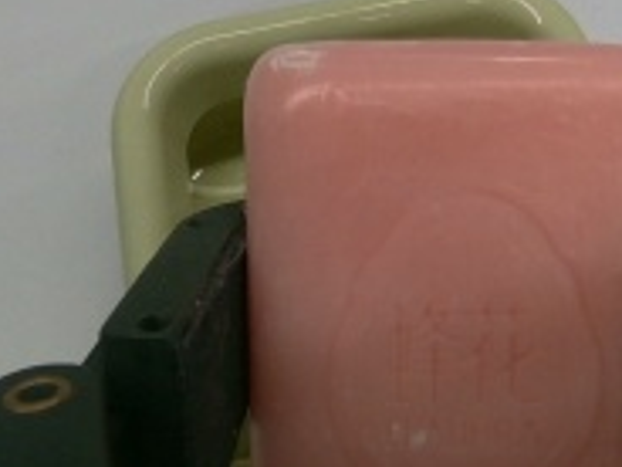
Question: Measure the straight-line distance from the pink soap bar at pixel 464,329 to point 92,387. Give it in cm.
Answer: 3.8 cm

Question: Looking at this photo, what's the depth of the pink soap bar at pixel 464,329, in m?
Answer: About 0.079 m.

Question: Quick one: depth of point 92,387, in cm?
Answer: I'd say 6.9 cm.

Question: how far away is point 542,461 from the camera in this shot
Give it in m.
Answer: Point 542,461 sits about 0.080 m away.

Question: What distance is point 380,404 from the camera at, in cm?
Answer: It's 8.1 cm away.

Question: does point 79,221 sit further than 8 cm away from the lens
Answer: yes

